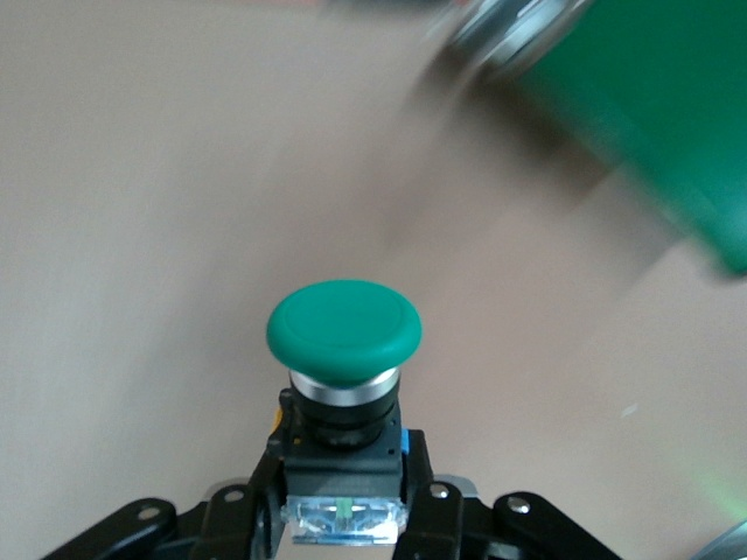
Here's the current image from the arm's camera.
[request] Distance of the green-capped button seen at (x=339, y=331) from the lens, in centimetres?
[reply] I'd estimate 10.4 cm.
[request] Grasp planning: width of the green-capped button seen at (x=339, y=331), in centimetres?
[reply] Best guess: 3.6 cm.
